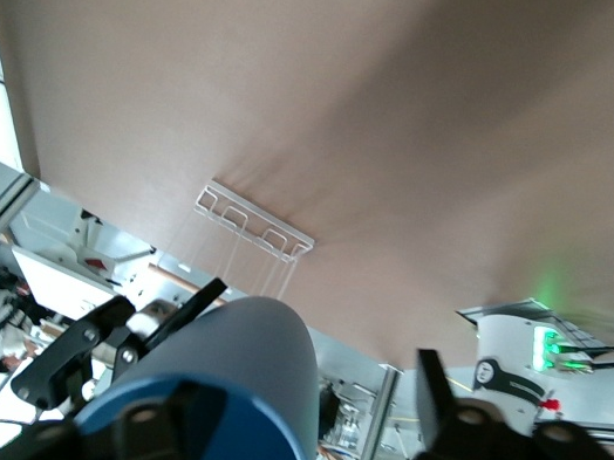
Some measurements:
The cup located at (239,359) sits 1.2 inches from the gripper's fingertips.
